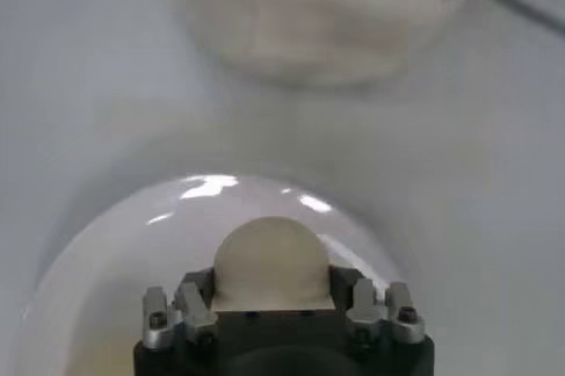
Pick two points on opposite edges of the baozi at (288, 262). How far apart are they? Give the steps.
Physical size: about 6.9 cm
Edges: (214, 266), (330, 261)
Size in pixels = sqrt((330 - 214)^2 + (266 - 261)^2) = 116 px
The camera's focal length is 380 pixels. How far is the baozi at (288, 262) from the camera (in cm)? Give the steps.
Depth = focal length * physical size / size in pixels = 380 * 6.9 / 116 = 22.6 cm
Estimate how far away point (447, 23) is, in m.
0.364
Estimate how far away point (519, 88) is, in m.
0.360
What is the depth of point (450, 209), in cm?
34.2
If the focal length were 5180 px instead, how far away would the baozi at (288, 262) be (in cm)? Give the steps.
Depth = focal length * physical size / size in pixels = 5180 * 6.9 / 116 = 308.1 cm
